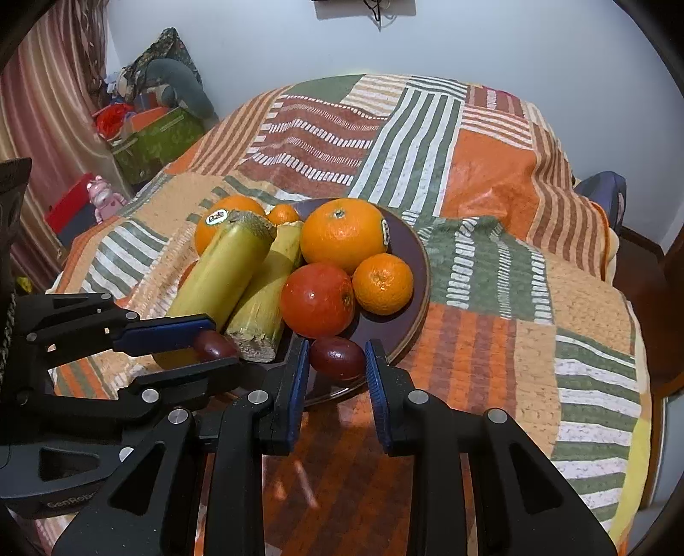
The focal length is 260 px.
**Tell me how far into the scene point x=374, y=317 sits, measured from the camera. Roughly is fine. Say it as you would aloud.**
Seventeen centimetres

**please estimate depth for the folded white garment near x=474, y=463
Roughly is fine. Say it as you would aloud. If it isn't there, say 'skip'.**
skip

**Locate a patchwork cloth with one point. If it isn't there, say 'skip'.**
x=492, y=278

